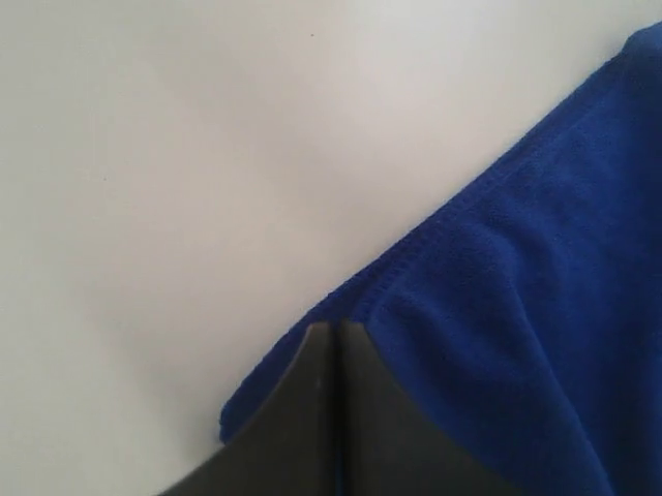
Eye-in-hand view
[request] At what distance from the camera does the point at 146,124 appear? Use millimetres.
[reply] The point at 146,124 sits about 228 millimetres away.
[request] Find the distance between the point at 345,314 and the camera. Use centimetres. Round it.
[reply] Close to 19 centimetres.
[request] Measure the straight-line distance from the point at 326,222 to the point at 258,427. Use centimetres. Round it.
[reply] It's about 14 centimetres.
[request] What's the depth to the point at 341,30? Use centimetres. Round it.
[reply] It's roughly 26 centimetres from the lens.
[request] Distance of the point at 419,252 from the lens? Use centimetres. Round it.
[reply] Somewhere near 20 centimetres.
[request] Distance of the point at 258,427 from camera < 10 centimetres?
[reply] yes
